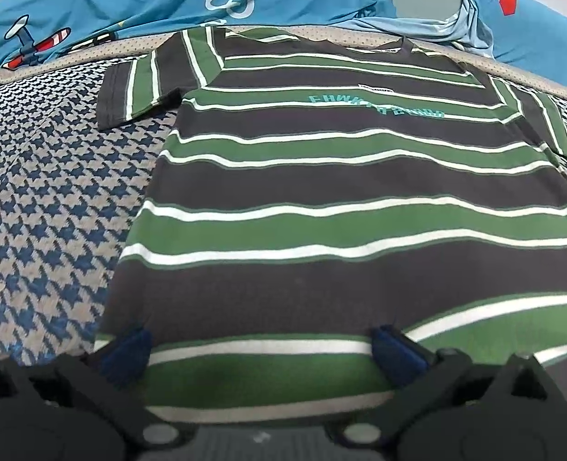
**Question:** Point x=304, y=174 is how far from the camera? Report lengths in centimetres. Number only.
**Answer:** 22.8

**Question:** From the camera, how far is point x=395, y=305? Report lengths in centimetres. Number only.
**Answer:** 15.2

**Question:** which one is more distant point x=321, y=113 or point x=20, y=48
**Answer:** point x=20, y=48

**Question:** hey which is further back, point x=378, y=100 or point x=313, y=142
**Answer:** point x=378, y=100

**Question:** Tell me how far it is between point x=20, y=48 and point x=378, y=100. Report lengths in centimetres. Number only.
**Answer:** 62.3

**Question:** What distance is point x=463, y=216 from the camera at? Report lengths in centimetres. Number only.
**Answer:** 19.4

**Question:** Tell me the distance between point x=463, y=216 and point x=395, y=305. Report lengths in centimetres. Number only.
**Answer:** 8.6

**Question:** how far is it point x=313, y=142 to point x=304, y=174
Report lengths in centimetres. Number only.
**Answer:** 4.2

